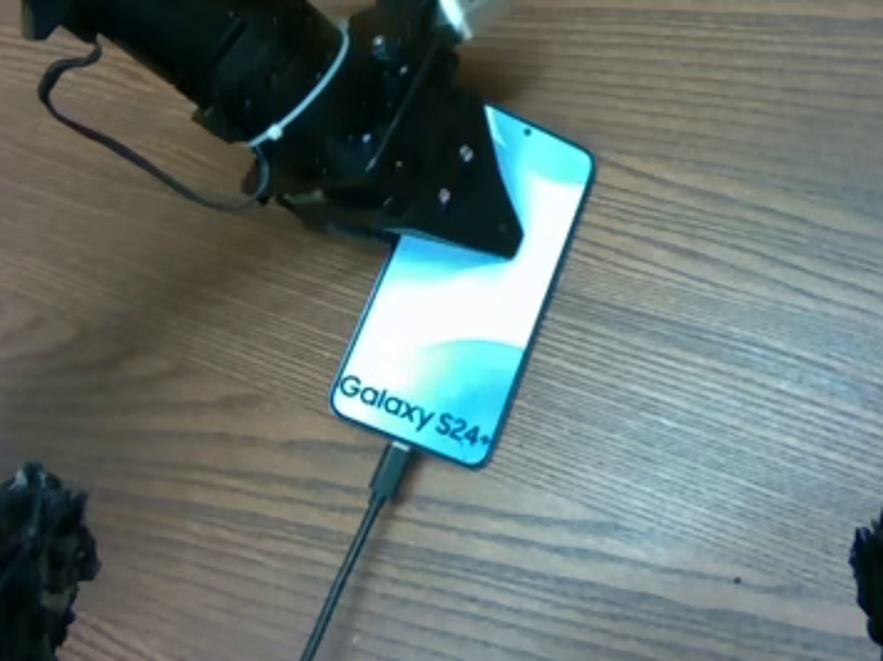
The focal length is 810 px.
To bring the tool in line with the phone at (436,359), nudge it left.
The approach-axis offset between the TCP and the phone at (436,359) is 23.6cm.
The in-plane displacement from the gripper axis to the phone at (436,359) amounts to 2.5cm left and 13.8cm down.
